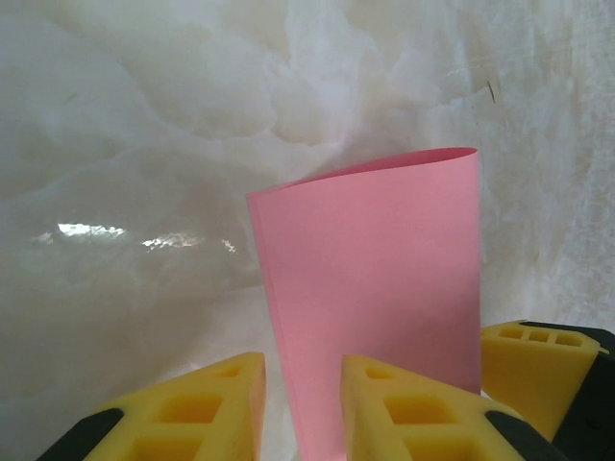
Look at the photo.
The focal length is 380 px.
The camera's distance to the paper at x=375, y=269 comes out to 12.3 cm.
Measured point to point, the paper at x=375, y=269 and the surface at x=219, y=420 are 7.4 cm apart.
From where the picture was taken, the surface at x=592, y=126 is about 32.5 cm away.
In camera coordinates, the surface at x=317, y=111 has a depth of 12.0 cm.
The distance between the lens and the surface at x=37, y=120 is 7.4 cm.
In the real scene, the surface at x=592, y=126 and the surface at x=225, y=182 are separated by 36.3 cm, point to point.
